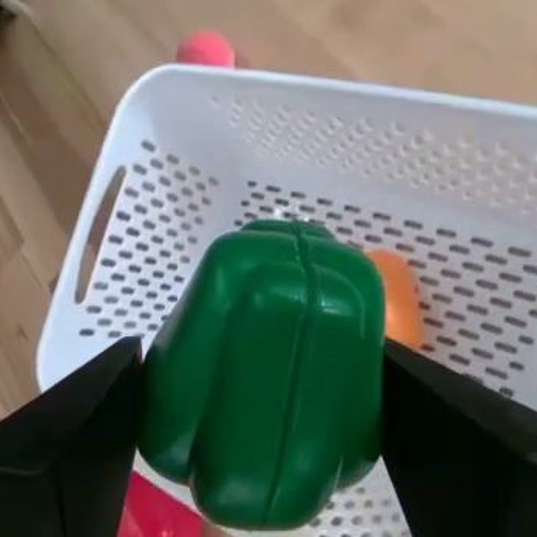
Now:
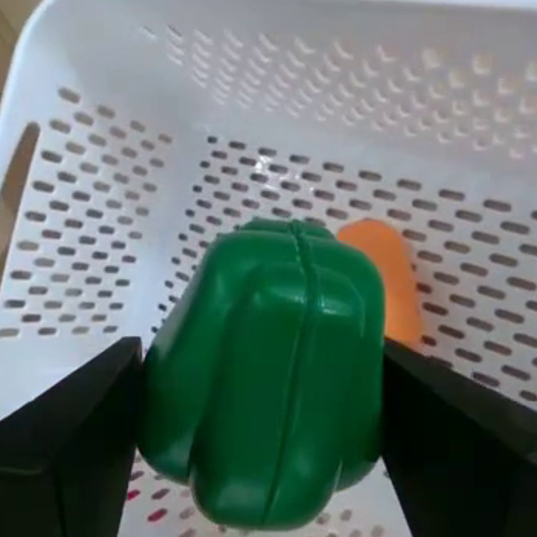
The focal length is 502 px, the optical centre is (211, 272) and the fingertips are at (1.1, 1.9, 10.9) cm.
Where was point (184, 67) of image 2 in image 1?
[238, 128]
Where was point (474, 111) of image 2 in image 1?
[461, 171]
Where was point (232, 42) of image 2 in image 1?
[280, 113]
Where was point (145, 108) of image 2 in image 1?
[202, 158]
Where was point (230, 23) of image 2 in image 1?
[283, 101]
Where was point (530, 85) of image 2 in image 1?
[499, 156]
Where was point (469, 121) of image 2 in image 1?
[458, 178]
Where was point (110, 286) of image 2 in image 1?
[163, 300]
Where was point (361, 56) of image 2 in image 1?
[379, 129]
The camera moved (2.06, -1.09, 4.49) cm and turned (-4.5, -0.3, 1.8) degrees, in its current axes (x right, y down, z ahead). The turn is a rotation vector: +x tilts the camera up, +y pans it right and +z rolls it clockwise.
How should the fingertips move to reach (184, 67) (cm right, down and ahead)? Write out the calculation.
Same point in image 1: (238, 128)
Lens distortion: small
Without the rotation = (238, 128) rotated by (4.5, 0.3, -1.8) degrees = (236, 83)
Shift in x = 236 - 184 = 52 px
Pixels from centre = 236 - 211 = 25 px
Depth = (focal length * move right - pixels from centre * move ahead) / shift = (502 * 2.06 - 25 * 4.49) / 52 = (1034.12 - 112.25) / 52 = 921.87 / 52 = 17.7 cm
Right of the camera = (x - centre x) * depth / focal length = (184 - 211) * 17.7 / 502 = -1.0 cm
Down from the camera = (y - centre y) * depth / focal length = (67 - 272) * 17.7 / 502 = -7.2 cm
From the fingertips = (right, down, depth) - fingertips = (-1.0, -7.2, 17.7) - (1.1, 1.9, 10.9) = (-2.1, -9.1, 6.8) cm
Would closing now pinch that exact spot? no
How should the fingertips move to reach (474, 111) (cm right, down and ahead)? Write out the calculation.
Same point in image 1: (461, 171)
Lens distortion: small
Without the rotation = (461, 171) rotated by (4.5, 0.3, -1.8) degrees = (465, 121)
Shift in y = 121 - 111 = 10 px
Pixels from centre = 121 - 272 = -151 px
Depth = (focal length * move down - pixels from centre * move ahead) / shift = (502 * (-1.09) - (-151) * 4.49) / 10 = (-547.18 - (-677.99)) / 10 = 130.81 / 10 = 13.1 cm
Right of the camera = (x - centre x) * depth / focal length = (474 - 211) * 13.1 / 502 = 6.9 cm
Down from the camera = (y - centre y) * depth / focal length = (111 - 272) * 13.1 / 502 = -4.2 cm
From the fingertips = (right, down, depth) - fingertips = (6.9, -4.2, 13.1) - (1.1, 1.9, 10.9) = (5.8, -6.1, 2.2) cm
Would closing now pinch that exact spot? no
